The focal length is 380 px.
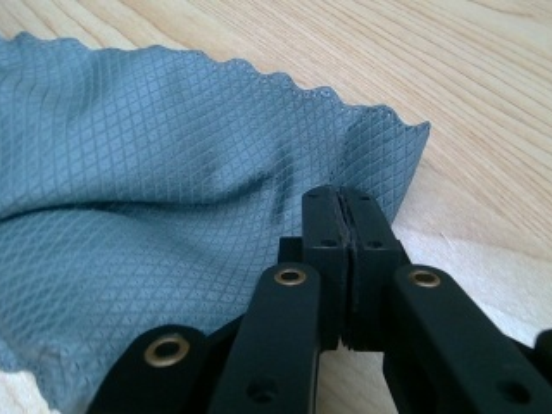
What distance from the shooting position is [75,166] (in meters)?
0.105

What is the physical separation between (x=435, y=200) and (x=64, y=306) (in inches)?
4.14

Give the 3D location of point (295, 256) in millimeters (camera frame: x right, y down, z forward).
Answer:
(5, 11, 83)

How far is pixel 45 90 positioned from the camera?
0.380 ft

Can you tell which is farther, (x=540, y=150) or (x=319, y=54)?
(x=319, y=54)

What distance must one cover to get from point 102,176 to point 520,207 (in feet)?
0.426

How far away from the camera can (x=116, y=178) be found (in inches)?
4.37

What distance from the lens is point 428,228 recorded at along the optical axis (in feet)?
0.373

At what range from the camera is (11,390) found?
0.320 ft

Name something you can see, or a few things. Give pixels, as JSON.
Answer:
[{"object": "cloth", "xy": [112, 207]}]

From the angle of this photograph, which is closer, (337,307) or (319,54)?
(337,307)

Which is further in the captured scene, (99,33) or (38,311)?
(99,33)

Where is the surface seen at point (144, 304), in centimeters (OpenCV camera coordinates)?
(-2.9, 2.1, 8.4)

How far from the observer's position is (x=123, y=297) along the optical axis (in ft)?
0.276

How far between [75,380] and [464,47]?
6.63 inches

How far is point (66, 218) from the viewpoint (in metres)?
0.094

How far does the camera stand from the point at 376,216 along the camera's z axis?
85 mm

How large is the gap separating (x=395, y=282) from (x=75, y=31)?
0.514 ft
